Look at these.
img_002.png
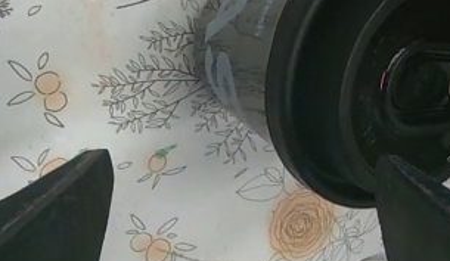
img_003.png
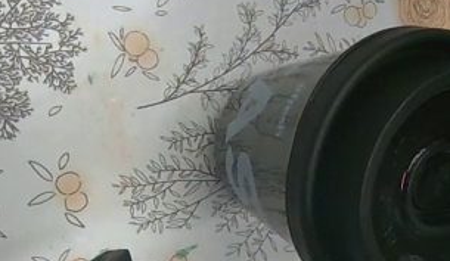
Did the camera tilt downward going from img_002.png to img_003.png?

no

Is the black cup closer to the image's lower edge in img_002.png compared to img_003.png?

no

